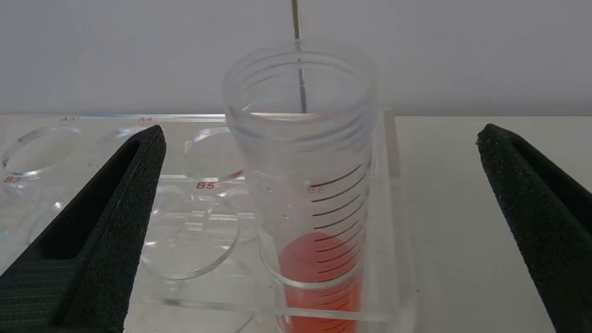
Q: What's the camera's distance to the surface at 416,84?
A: 26 cm
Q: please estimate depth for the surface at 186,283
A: 19 cm
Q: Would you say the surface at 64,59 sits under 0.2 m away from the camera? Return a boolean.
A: False
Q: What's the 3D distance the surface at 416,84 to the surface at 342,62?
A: 5 cm
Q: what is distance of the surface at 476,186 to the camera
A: 24 cm
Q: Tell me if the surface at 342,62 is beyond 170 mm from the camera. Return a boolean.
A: True
